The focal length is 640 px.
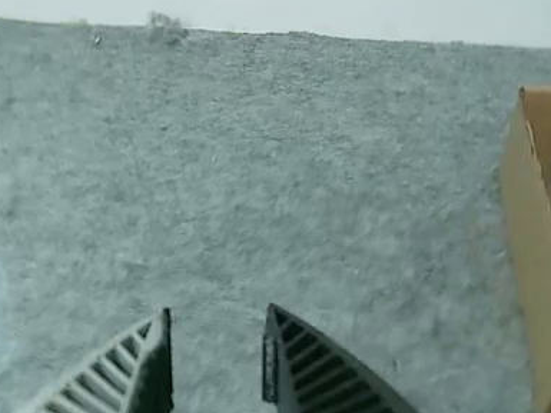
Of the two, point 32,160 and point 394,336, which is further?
point 32,160

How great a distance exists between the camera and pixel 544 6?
1.455 feet

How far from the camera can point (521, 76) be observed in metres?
0.429

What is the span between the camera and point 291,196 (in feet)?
1.125

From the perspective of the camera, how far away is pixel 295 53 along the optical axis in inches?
18.27

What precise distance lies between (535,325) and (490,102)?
0.193m

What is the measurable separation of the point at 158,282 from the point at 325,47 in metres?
0.246

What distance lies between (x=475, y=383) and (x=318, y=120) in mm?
196

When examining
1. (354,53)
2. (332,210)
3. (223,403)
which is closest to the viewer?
(223,403)

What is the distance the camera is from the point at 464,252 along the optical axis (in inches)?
12.07

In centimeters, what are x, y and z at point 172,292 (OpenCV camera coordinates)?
(-4.7, 3.9, 29.3)

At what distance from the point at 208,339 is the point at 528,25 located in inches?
12.81

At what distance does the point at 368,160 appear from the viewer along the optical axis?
14.33 inches

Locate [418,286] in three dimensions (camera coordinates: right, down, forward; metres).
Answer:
(0.064, 0.036, 0.291)

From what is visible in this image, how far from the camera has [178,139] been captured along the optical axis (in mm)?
389

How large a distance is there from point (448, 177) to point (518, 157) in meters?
0.048

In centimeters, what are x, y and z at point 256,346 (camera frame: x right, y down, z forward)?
(-0.8, 5.9, 26.8)

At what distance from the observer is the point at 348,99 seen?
415 millimetres

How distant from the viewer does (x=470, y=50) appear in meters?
0.459

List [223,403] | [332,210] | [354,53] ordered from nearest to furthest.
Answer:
[223,403]
[332,210]
[354,53]

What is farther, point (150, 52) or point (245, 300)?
point (150, 52)

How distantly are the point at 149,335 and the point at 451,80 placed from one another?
354 millimetres
